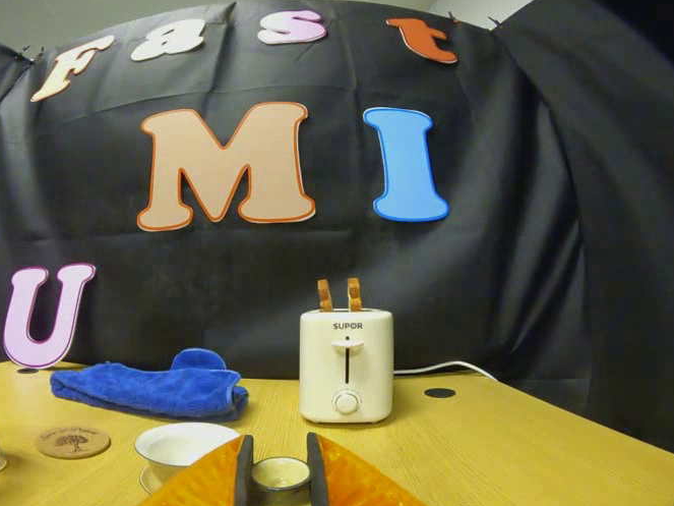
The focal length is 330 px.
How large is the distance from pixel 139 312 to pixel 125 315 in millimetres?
39

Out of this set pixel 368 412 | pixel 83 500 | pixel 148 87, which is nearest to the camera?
pixel 83 500

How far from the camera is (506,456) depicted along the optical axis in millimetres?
245

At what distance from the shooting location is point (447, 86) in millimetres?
773

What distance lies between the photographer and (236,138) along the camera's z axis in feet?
2.203

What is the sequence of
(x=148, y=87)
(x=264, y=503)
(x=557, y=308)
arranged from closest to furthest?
(x=264, y=503) < (x=557, y=308) < (x=148, y=87)

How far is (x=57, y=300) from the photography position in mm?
569

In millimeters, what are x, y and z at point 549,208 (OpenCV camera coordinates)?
(481, -131, 625)

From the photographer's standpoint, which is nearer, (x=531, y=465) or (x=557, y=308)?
(x=531, y=465)

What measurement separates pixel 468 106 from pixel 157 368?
42.32 inches

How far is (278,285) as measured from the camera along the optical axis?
2.176 ft

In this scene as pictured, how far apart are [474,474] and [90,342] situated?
2.647ft

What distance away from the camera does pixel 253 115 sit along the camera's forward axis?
2.263ft

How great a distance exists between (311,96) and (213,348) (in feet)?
2.329

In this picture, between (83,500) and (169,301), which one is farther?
(169,301)

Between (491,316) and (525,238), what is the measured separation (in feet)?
0.664

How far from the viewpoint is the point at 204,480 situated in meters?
0.078

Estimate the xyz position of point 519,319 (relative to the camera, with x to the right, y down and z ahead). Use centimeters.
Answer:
(39.8, 14.2, 61.5)

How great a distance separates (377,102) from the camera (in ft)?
2.413

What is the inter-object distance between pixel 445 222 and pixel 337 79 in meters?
0.485

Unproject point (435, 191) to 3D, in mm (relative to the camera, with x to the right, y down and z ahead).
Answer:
(218, -155, 690)

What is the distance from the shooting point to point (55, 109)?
0.655 m

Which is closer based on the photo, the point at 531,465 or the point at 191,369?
the point at 531,465
